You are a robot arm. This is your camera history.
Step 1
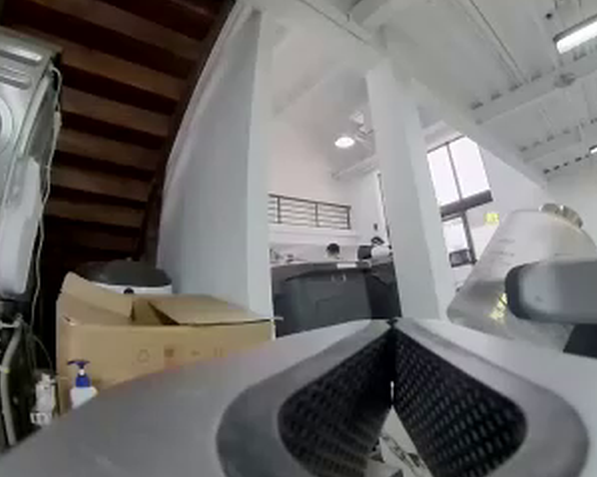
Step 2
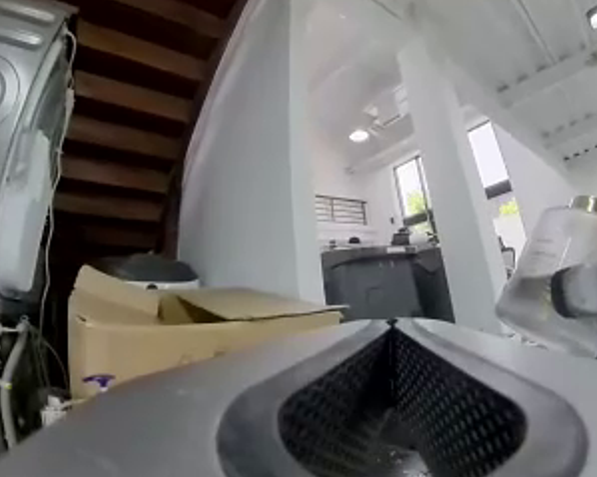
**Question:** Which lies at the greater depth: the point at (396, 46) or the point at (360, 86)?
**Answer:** The point at (360, 86).

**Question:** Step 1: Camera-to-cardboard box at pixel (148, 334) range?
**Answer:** Approximately 0.74 meters.

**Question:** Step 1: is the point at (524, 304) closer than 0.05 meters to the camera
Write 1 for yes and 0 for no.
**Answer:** 0

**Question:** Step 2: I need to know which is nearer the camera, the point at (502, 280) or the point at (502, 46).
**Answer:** The point at (502, 280).

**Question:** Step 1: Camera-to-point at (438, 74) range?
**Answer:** Approximately 2.27 meters.

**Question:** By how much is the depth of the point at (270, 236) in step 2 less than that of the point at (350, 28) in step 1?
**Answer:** 0.42 meters.

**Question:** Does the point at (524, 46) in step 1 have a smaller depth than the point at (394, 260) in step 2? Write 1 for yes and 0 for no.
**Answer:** 0

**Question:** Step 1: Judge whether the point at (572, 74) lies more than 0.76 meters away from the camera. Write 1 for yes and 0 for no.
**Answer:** 1

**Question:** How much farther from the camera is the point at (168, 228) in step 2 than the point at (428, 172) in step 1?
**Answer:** 0.97 meters.

